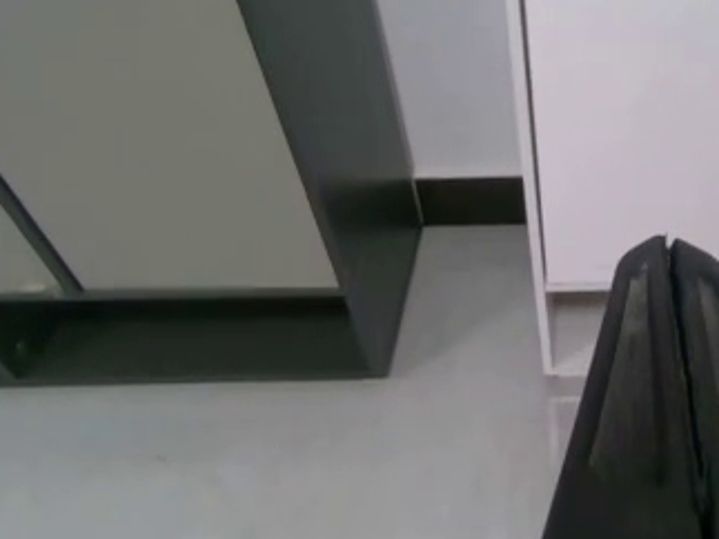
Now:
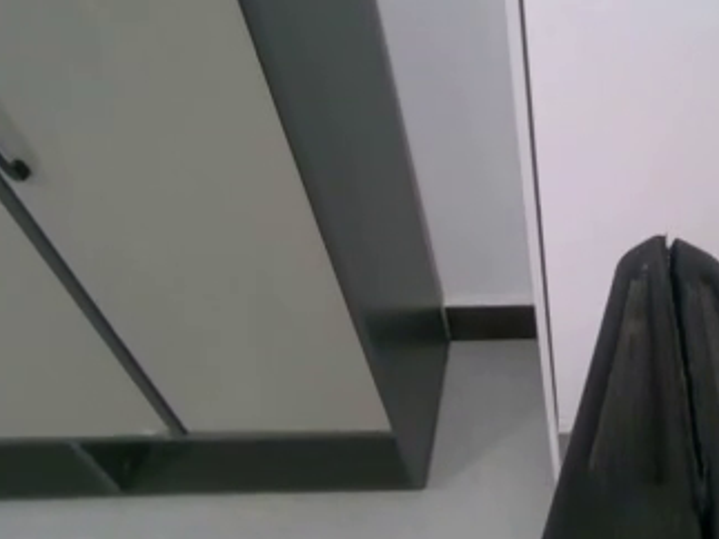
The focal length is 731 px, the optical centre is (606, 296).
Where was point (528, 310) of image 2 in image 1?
[516, 186]
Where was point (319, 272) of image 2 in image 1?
[228, 32]
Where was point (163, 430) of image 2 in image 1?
[53, 287]
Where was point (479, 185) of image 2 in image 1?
[453, 13]
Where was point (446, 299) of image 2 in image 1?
[416, 170]
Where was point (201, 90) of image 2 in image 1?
out of view
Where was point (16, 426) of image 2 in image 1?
out of view
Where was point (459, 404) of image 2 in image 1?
[432, 289]
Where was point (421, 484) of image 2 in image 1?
[383, 372]
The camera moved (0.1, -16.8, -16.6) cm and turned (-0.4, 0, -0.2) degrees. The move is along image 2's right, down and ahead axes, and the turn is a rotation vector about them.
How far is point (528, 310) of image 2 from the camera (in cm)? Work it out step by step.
In image 1: (516, 186)
Lens distortion: small
Corrected for the turn = (516, 186) rotated by (0.4, 0, 0.2) degrees = (516, 180)
Disparity in y = 180 − 310 = -130 px
Pixels from centre = 180 − 296 = -116 px
Depth = (focal length × move down − pixels from centre × move ahead) ÷ disparity = (731 × (-16.8) − (-116) × (-16.6)) ÷ (-130) = (-12280.8 − 1925.6) ÷ (-130) = -14206.4 ÷ (-130) = 109.3 cm
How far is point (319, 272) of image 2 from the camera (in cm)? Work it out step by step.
In image 1: (228, 32)
Lens distortion: small
Corrected for the turn = (228, 32) rotated by (0.4, 0, 0.2) degrees = (228, 25)
Disparity in y = 25 − 272 = -247 px
Pixels from centre = 25 − 296 = -271 px
Depth = (focal length × move down − pixels from centre × move ahead) ÷ disparity = (731 × (-16.8) − (-271) × (-16.6)) ÷ (-247) = (-12280.8 − 4498.6) ÷ (-247) = -16779.4 ÷ (-247) = 67.9 cm
